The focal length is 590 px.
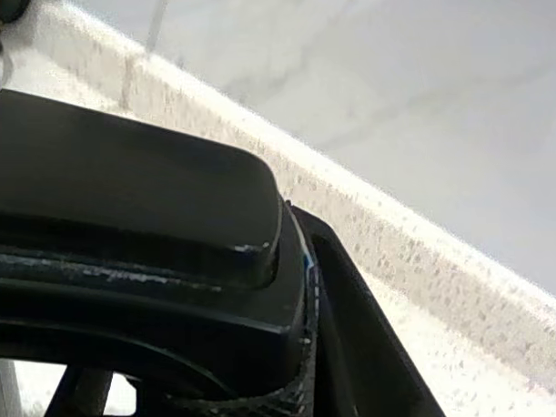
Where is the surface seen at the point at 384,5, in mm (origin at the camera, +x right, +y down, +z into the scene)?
(57, -113, 357)

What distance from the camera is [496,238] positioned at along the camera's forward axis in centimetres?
37.4

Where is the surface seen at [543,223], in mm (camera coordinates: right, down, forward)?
(145, 10, 358)

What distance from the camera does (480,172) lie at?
0.36 metres

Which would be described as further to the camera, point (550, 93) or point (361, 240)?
point (361, 240)

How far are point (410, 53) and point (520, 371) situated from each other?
0.20 metres

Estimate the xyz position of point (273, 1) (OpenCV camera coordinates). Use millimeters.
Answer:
(-5, -129, 389)

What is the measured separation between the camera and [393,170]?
39.1cm

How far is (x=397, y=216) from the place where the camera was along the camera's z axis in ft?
1.29

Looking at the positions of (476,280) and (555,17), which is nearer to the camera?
(555,17)

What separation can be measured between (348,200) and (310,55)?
9.5cm

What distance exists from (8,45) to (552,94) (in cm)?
40.3

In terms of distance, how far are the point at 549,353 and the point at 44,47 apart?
1.409ft

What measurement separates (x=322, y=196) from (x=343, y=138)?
3.9 centimetres

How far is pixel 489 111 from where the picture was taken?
1.148 ft

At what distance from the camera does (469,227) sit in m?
0.38

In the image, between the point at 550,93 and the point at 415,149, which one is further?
the point at 415,149

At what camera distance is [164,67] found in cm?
44.4

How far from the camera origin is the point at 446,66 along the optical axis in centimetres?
35.2

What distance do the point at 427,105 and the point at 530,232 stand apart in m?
0.09

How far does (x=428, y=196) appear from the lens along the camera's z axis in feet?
1.27
